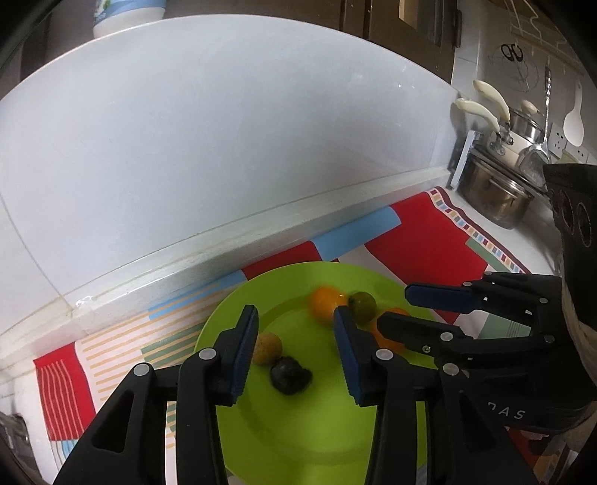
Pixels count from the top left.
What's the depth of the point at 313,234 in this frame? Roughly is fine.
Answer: 27 cm
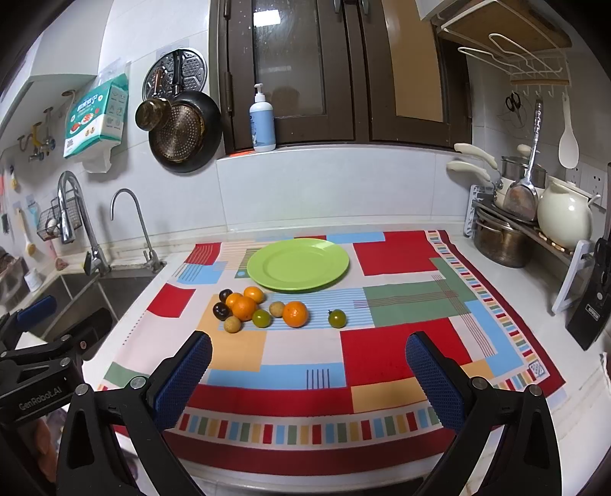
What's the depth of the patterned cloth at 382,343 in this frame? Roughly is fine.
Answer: 31 cm
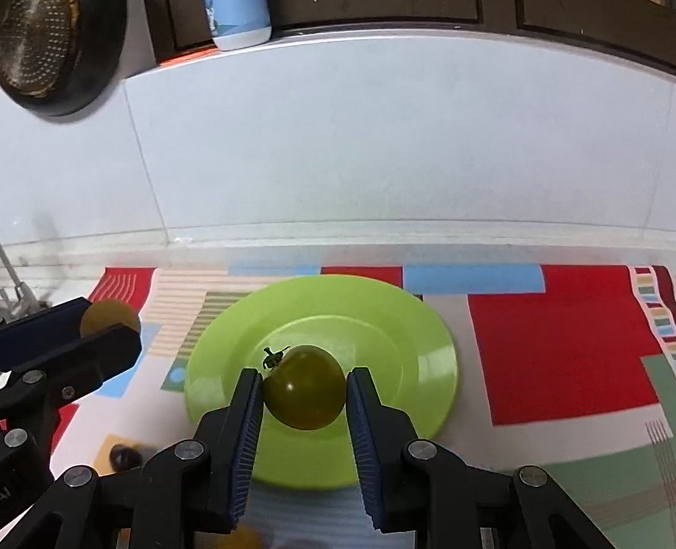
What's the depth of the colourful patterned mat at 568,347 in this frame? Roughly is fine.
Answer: 30 cm
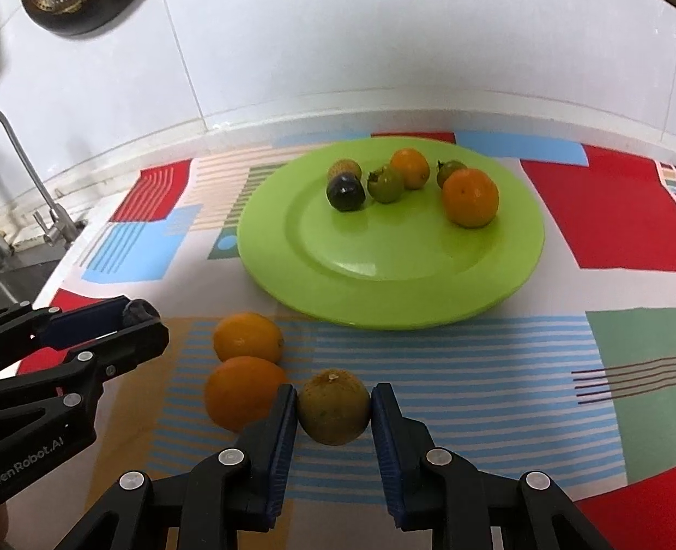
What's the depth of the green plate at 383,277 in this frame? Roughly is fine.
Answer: 20 cm
